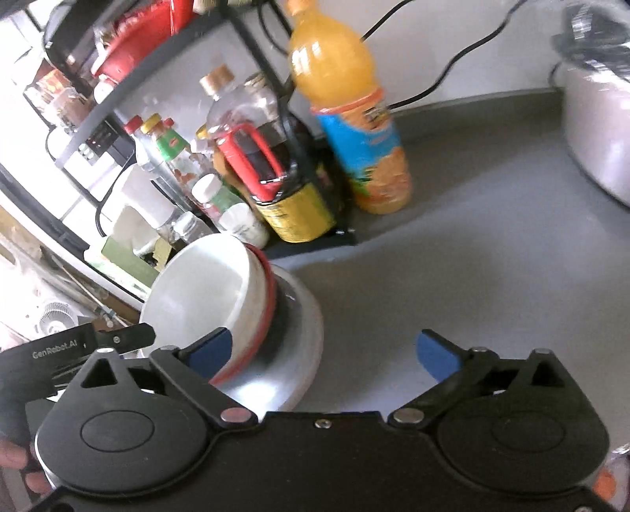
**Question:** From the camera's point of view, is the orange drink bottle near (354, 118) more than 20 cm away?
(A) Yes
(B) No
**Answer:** A

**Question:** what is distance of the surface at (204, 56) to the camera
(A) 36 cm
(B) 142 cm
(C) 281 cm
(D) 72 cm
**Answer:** A

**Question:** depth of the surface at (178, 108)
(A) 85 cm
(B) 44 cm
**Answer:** B

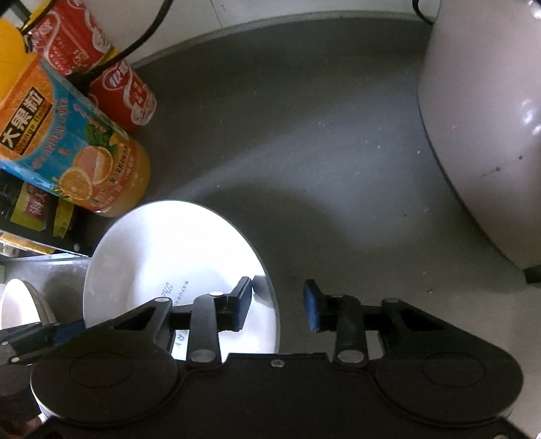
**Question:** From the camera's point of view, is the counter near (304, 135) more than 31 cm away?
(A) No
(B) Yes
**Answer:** A

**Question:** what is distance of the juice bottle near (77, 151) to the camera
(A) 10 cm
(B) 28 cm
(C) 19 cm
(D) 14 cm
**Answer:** D

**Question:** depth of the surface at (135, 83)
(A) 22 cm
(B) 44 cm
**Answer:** A

